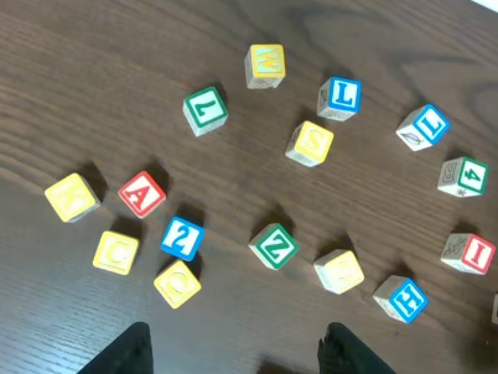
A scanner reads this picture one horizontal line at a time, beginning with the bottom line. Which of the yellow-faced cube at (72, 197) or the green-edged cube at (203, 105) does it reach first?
The yellow-faced cube.
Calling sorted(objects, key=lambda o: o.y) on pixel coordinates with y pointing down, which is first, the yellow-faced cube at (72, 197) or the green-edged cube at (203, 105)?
The green-edged cube.
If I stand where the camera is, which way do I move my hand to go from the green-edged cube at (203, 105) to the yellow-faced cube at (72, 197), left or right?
Left.
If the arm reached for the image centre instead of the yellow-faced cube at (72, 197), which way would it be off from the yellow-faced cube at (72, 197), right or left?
Right.
